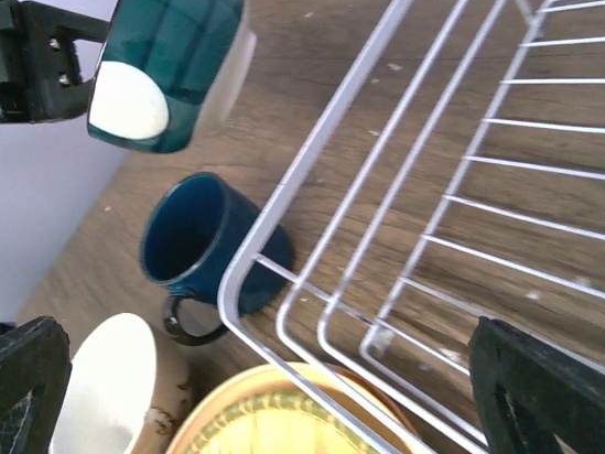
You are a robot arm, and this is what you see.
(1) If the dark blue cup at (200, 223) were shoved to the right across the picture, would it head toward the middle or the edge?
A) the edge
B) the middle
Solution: B
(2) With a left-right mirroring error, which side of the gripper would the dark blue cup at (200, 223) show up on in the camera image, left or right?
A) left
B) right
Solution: B
